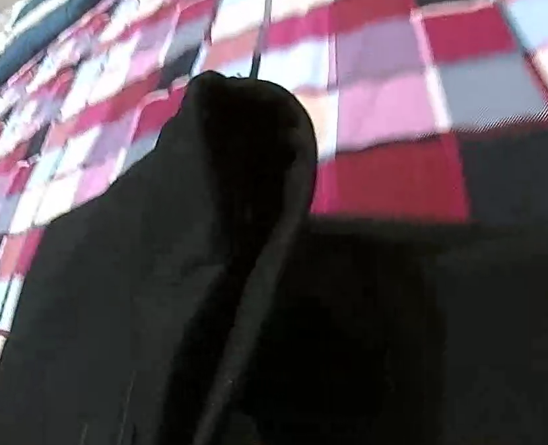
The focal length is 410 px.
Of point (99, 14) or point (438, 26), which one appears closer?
point (438, 26)

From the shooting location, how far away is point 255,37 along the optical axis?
354 mm

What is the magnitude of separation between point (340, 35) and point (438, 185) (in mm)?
164

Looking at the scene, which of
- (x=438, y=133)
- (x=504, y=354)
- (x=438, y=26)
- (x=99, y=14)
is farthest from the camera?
(x=99, y=14)

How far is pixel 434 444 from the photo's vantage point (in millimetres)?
130

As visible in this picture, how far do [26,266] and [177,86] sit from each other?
0.244m

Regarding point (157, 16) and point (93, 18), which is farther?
point (93, 18)

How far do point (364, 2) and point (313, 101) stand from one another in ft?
0.397

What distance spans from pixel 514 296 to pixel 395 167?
97mm

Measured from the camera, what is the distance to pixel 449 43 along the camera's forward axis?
0.237 metres

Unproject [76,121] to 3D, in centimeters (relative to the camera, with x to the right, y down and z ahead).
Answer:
(-24.9, -13.9, 47.4)

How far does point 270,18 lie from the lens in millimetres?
361

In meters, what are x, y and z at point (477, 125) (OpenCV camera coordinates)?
(0.113, -0.055, 0.198)

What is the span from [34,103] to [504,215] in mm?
759

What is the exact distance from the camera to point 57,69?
667mm

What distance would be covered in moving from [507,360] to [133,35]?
58.9 cm

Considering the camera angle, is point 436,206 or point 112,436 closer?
point 112,436

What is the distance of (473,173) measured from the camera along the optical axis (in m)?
0.187

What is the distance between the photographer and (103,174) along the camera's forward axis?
1.200 feet

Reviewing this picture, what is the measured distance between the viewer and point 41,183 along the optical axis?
1.439 ft

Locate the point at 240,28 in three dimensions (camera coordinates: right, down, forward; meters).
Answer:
(-0.023, -0.197, 0.378)

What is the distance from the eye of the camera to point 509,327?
136mm

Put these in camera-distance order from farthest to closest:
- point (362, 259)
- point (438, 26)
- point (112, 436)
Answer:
point (438, 26) > point (362, 259) > point (112, 436)
